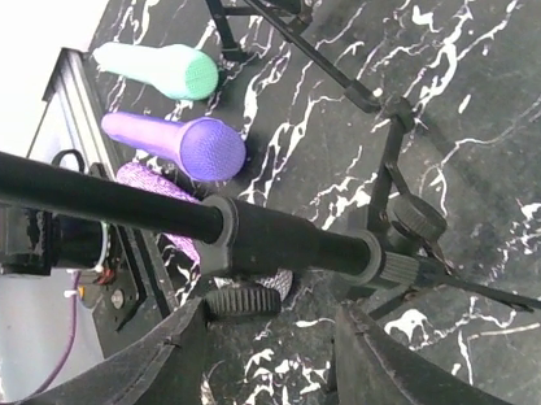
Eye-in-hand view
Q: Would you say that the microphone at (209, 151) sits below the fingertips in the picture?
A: no
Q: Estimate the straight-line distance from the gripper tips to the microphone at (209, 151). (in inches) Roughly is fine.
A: ~10 in
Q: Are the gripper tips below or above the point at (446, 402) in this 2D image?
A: above
